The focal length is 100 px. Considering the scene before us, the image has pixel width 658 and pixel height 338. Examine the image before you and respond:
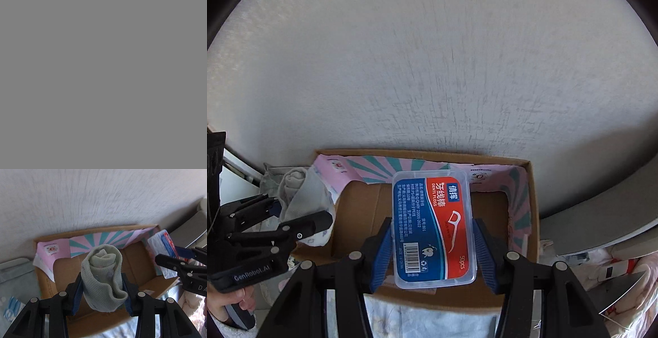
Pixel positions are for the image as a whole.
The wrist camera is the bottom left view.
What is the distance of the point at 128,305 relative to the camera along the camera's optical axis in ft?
0.234

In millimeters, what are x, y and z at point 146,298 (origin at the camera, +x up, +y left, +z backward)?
(-34, -33, -66)

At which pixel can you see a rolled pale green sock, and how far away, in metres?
(104,276), 0.097 metres

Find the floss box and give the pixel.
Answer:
(162,251)

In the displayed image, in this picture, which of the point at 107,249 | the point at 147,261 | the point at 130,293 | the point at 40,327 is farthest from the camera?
the point at 147,261

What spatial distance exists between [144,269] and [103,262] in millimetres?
261

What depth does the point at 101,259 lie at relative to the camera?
9.8cm

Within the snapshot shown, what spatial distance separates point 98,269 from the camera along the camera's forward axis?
9.7 cm

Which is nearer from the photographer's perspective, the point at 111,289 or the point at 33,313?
the point at 33,313

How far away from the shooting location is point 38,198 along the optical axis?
0.088m

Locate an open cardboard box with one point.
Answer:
(135, 258)

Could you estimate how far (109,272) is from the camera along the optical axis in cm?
9.8

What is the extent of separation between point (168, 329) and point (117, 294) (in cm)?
5.5

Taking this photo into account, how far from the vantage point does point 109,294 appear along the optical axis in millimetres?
82

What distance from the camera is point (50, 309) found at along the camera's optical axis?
5.3 cm

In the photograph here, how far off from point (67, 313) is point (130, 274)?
269mm

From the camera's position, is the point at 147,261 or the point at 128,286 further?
the point at 147,261

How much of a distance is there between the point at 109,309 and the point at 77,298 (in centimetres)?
3.5

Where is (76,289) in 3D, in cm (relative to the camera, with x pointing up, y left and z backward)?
(-3.1, 2.4, -8.1)

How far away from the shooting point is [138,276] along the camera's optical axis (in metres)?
0.305
